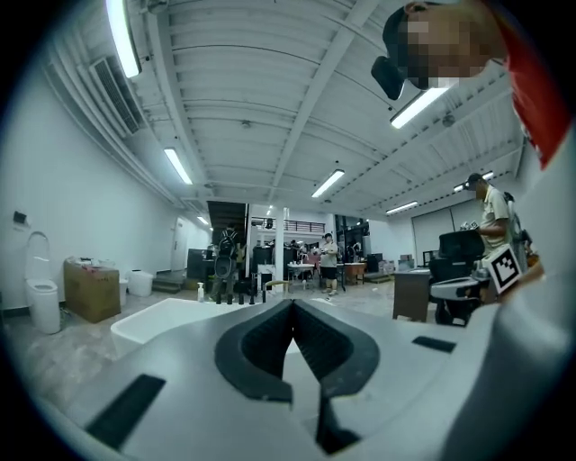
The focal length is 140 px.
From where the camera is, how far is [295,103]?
140.2 centimetres

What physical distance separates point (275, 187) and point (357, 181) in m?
2.016

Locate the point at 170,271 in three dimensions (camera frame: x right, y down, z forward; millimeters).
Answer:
(-4020, 1402, 3613)

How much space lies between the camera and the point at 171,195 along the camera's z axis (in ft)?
9.922

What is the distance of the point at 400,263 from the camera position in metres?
4.529

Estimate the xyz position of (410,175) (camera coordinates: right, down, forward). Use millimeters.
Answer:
(3000, -1363, 2554)

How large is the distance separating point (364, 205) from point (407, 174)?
2.147 metres

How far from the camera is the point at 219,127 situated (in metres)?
1.680

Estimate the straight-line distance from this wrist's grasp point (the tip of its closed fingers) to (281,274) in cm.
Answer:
377.6

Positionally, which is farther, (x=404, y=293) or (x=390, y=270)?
(x=390, y=270)

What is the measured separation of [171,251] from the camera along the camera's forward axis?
12.337 feet

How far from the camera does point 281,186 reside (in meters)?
3.611

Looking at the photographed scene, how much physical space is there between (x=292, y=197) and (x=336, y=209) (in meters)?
1.668

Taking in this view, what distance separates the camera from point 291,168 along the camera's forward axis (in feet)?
9.304

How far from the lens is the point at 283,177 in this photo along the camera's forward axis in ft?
10.476

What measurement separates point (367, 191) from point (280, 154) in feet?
9.122

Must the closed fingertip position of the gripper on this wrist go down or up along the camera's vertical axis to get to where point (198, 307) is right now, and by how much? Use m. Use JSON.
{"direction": "down", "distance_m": 0.567}

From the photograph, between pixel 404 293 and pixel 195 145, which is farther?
pixel 195 145

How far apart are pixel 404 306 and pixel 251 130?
336.9 centimetres

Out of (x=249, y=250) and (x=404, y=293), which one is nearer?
(x=404, y=293)

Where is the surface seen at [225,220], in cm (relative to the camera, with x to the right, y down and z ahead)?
(-225.4, -35.1, 450.2)

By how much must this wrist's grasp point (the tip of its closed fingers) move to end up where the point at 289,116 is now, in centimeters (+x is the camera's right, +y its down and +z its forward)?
(-1.1, -167.3, 149.1)

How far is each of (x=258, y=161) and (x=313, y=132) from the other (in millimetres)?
1255

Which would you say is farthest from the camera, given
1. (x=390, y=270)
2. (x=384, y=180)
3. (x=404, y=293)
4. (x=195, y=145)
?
(x=390, y=270)

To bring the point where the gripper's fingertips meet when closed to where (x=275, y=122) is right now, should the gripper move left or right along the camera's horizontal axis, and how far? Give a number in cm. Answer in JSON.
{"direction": "left", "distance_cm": 21.0}

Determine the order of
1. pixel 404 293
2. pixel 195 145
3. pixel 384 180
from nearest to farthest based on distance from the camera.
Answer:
pixel 404 293
pixel 195 145
pixel 384 180

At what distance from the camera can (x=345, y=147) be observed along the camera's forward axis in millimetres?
2119
